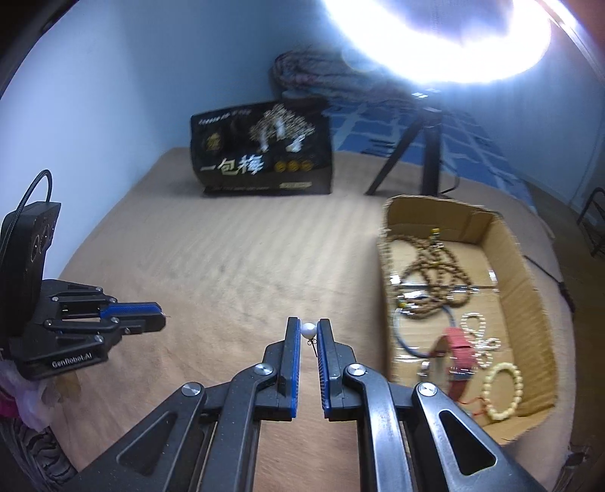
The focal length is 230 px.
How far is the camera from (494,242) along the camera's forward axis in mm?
231

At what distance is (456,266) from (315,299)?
0.175 metres

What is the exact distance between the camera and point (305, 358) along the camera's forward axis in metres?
0.205

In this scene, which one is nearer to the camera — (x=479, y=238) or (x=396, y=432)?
(x=396, y=432)

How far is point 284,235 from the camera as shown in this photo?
308 mm

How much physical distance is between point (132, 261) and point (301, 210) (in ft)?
0.948

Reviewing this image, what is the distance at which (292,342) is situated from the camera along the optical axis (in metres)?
0.096

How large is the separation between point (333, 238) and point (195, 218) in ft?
0.750

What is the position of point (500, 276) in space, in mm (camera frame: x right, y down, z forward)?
(246, 17, 215)

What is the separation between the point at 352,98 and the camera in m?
0.806

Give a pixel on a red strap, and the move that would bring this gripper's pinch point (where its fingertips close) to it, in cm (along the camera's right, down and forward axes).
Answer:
[460, 347], offset (11.3, 2.5, 0.5)

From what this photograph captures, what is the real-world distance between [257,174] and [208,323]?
232mm

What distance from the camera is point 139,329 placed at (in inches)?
5.76

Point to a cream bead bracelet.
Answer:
[504, 391]

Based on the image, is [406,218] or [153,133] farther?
[153,133]

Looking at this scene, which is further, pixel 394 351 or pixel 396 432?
pixel 394 351

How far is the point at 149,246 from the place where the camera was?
32.3 cm

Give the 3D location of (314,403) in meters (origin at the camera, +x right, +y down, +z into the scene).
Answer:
(0.009, 0.123, 0.178)

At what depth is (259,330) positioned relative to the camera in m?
0.227
